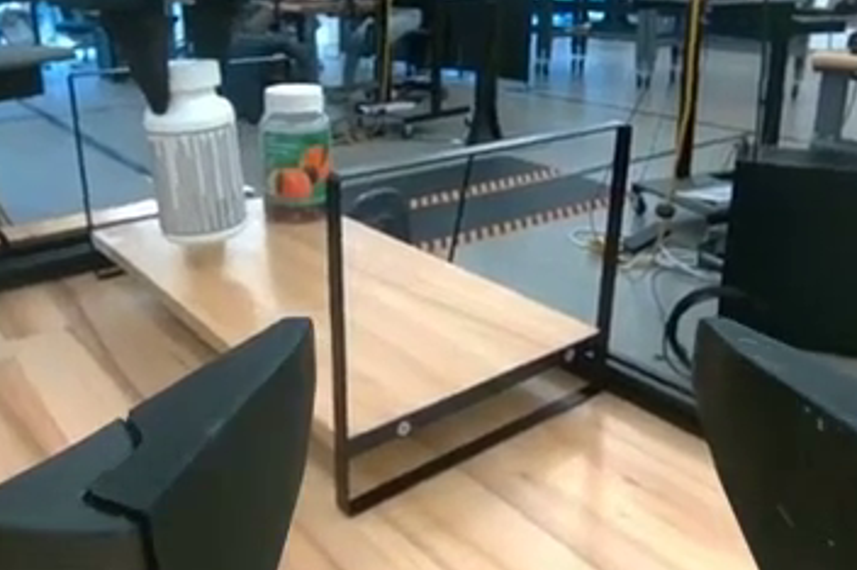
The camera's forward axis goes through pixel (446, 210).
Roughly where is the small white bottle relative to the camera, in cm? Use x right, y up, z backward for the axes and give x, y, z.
-17.6, 5.0, -56.7

